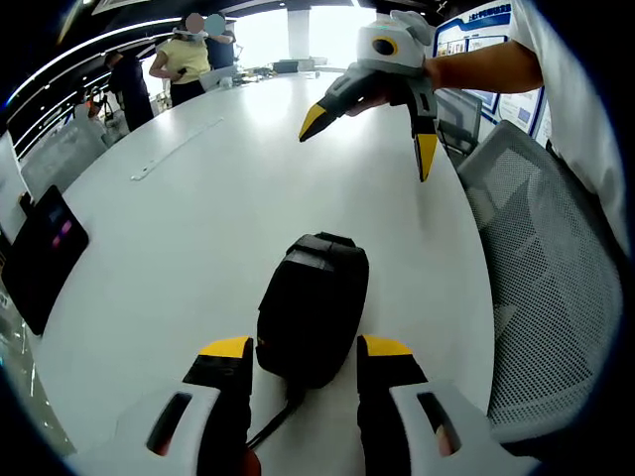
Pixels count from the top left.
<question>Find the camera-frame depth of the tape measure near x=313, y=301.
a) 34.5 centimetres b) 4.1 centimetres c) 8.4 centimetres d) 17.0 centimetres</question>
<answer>c</answer>
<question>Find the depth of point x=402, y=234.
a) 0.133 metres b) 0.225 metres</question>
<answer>b</answer>
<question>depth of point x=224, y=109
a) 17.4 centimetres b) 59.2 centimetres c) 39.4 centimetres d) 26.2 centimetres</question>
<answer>b</answer>
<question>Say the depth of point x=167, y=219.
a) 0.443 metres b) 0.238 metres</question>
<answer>b</answer>
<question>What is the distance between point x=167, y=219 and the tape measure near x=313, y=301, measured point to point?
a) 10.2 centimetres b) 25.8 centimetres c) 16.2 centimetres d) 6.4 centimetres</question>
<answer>b</answer>
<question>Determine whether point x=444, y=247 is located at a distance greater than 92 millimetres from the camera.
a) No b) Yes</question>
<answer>b</answer>
